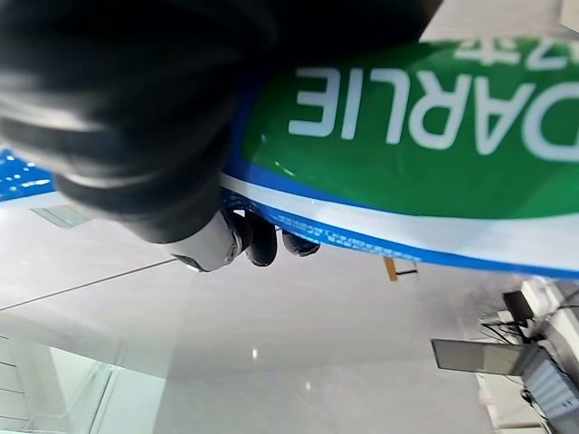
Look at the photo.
The real-world distance between pixel [270, 144] and pixel [483, 98] is approximately 55 mm.
The real-world distance between pixel [365, 381] and pixel [450, 72] is approximately 1506 mm.
The real-world distance between pixel [96, 202] and pixel [425, 166] is approximately 85 mm.
The nearer to the camera, of pixel [425, 166] and pixel [365, 381], is pixel [425, 166].
Given pixel [483, 98] and pixel [314, 401], the farther one from the lens is pixel [314, 401].
Between pixel [270, 144] and pixel [450, 72], the one lying at greater depth is pixel [270, 144].
Pixel [96, 202] is at a depth of 74 mm.
